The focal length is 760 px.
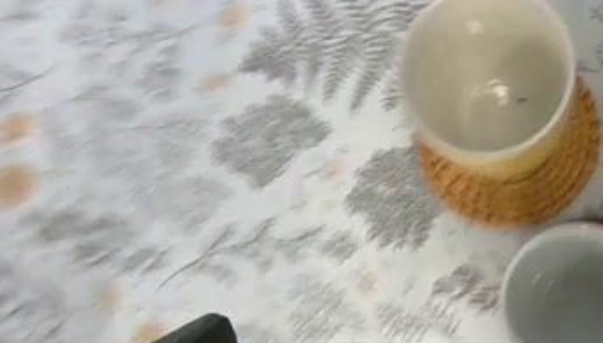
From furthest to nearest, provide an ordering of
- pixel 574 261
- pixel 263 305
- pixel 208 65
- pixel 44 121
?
1. pixel 44 121
2. pixel 208 65
3. pixel 263 305
4. pixel 574 261

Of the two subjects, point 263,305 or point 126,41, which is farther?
point 126,41

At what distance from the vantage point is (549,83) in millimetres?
348

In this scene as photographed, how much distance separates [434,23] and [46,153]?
0.30m

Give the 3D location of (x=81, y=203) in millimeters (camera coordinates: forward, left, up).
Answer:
(525, 138, -22)

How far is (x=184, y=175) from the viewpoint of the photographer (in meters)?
0.50

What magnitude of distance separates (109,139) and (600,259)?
332mm

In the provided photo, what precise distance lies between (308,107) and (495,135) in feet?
0.45

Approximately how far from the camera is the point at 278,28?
49.7 cm

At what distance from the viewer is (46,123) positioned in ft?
1.79

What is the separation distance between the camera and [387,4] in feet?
1.55

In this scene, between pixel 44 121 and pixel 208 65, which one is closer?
pixel 208 65

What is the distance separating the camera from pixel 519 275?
0.33 m

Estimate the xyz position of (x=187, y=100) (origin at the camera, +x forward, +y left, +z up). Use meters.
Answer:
(0.511, 0.069, 0.044)

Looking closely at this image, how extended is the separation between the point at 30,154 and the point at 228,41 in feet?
0.51

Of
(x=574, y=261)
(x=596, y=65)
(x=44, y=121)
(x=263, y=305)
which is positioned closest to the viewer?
(x=574, y=261)

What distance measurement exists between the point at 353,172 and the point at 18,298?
9.36 inches

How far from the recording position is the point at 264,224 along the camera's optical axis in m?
0.48

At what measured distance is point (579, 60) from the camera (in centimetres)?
42.4

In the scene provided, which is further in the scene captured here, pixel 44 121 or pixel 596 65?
pixel 44 121

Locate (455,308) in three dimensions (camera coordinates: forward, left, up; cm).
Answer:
(42.5, -8.9, -7.9)

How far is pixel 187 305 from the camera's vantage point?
0.49 m

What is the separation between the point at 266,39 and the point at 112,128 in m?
0.12
